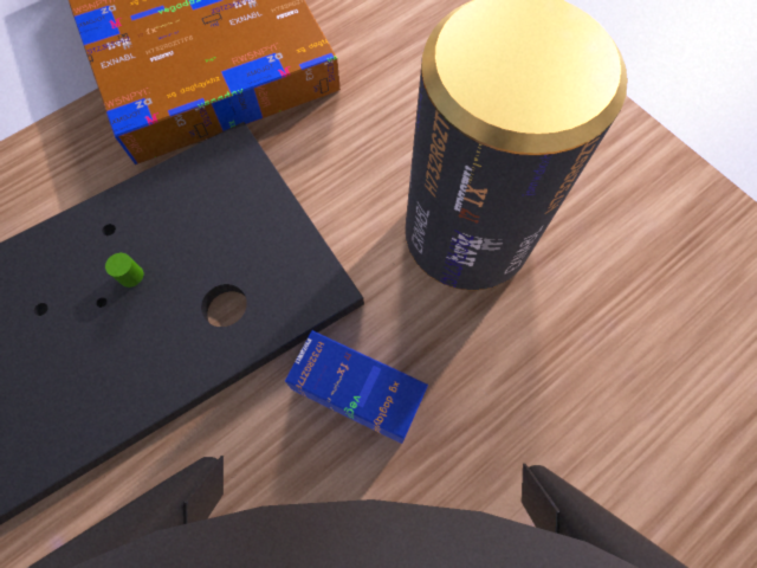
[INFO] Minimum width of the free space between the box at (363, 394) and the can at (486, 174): 2.1 inches
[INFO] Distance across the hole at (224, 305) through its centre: 0.9 inches
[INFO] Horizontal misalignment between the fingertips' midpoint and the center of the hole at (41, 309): 7.0 inches
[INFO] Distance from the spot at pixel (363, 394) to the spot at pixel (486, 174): 4.2 inches
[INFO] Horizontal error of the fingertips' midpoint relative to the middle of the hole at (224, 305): 4.3 inches
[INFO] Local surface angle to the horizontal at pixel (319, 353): 0 deg
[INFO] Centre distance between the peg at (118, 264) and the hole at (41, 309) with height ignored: 1.7 inches
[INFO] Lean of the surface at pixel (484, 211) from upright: 0 deg
